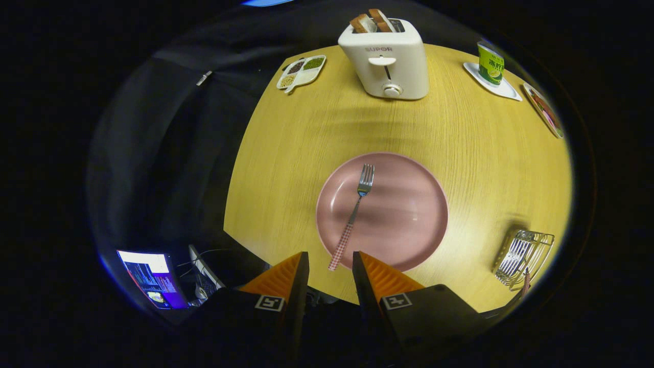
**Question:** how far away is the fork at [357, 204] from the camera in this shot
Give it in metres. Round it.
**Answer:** 0.27 metres

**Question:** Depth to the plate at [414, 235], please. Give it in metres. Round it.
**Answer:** 0.23 metres

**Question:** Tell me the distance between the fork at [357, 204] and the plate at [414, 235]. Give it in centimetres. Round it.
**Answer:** 11 centimetres

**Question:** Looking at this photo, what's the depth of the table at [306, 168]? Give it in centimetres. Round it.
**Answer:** 34 centimetres

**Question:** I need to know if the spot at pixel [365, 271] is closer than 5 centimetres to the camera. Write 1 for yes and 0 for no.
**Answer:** 0

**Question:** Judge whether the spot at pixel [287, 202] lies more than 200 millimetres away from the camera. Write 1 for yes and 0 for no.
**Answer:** 1

